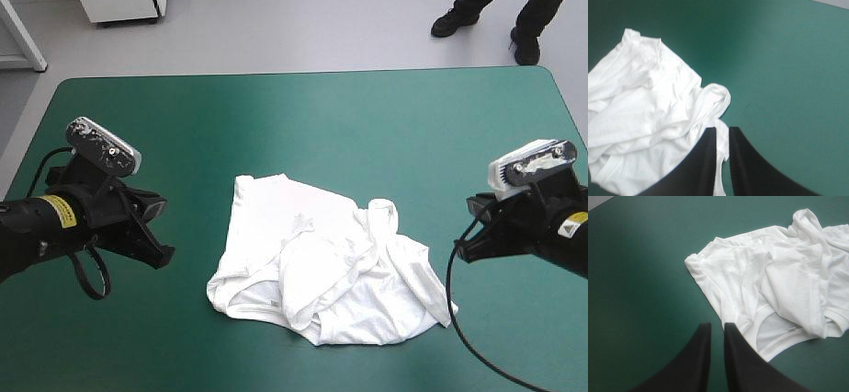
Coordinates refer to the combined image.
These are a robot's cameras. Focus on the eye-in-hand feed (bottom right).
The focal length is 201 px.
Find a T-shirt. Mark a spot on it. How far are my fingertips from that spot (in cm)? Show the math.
Where the fingertips would meet: pixel (719, 337), depth ≈ 12.0 cm
T-shirt: pixel (771, 277), depth ≈ 43.9 cm
Ahead = object depth - fingertip depth = 43.9 - 12.0 = 31.9 cm
Right of the fingertips ≈ 11.8 cm
Down from the fingertips ≈ -4.6 cm
Distance = sqrt(ahead^2 + right^2 + down^2) = sqrt(31.9^2 + 11.8^2 + (-4.6)^2) = 34.3 cm
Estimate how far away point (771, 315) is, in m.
0.41
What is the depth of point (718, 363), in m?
0.39
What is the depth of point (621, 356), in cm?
42.1
